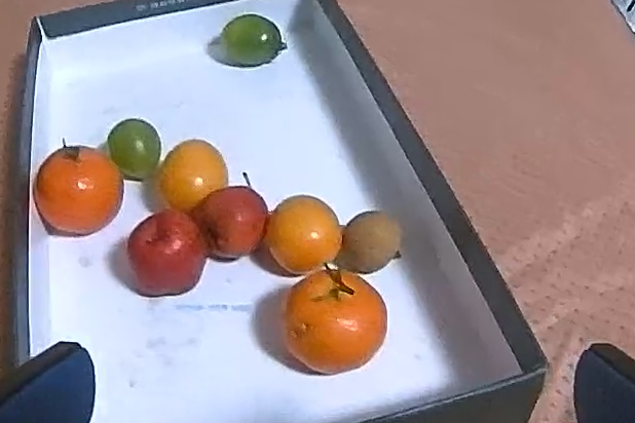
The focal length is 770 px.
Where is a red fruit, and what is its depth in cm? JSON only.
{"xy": [163, 248], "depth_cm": 29.5}
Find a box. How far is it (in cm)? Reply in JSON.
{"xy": [318, 124], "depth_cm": 40.0}
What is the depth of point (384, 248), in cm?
31.5
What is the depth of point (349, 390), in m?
0.279
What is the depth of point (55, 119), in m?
0.409
